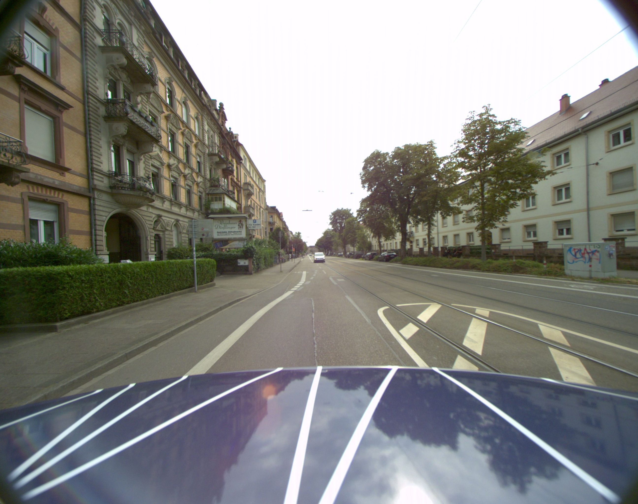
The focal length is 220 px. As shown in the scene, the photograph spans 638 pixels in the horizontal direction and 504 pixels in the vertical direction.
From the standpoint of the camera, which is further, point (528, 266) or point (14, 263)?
point (528, 266)

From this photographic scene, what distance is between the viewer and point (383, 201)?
27.3m

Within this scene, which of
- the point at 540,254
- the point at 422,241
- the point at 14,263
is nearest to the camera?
the point at 14,263

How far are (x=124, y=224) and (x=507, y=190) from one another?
81.3 feet

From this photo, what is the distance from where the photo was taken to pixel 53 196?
9.30m

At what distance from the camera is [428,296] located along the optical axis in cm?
796

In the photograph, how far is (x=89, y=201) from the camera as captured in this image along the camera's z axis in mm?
10740

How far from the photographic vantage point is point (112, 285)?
5.65 meters

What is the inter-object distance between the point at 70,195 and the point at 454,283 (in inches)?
691

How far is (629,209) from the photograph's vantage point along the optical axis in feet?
49.3

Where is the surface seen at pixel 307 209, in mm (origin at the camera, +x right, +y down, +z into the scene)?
(-2043, -7343, 36811)

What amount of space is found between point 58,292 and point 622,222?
28.6 m

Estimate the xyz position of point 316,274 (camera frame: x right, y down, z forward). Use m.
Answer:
(-0.28, 1.52, 17.58)

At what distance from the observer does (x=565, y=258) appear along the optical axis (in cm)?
1031

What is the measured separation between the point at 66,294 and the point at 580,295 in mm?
13653

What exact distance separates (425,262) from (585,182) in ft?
42.5

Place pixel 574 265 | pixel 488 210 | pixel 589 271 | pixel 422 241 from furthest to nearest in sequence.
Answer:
pixel 422 241 > pixel 488 210 > pixel 574 265 > pixel 589 271

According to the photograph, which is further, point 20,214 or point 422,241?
point 422,241

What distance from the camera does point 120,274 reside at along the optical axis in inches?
232

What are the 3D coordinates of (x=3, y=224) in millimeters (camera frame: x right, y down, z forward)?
(-10925, -1038, 7730)

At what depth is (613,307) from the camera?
5.64 metres

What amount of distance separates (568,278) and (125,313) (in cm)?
1696

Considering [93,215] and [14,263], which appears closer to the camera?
[14,263]
